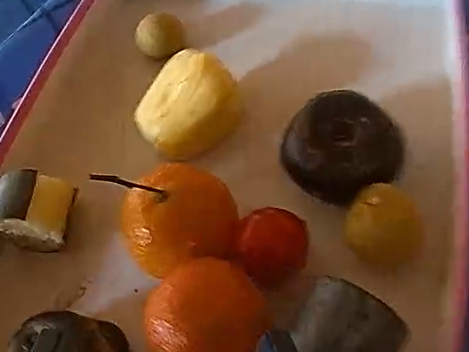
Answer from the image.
Question: If the arm slides the grey roll to the left in the image, does that move it away from or toward the loose orange at (205,317)?
(A) toward
(B) away from
Answer: A

Question: If I want to set a napkin beside the grey roll on the side away from the red fruit at (270,244), which side of the grey roll is that in the image, left or right?
(A) left
(B) right
Answer: B

Question: Dragging the mouse pointer from the red fruit at (270,244) to the stemmed orange at (179,218) in this image, which way would it move, left or right?
(A) left
(B) right
Answer: A

Question: Of the left or right border of the picture, which does the pink-rimmed tray at (463,81) sit away from?
(A) right
(B) left
Answer: B

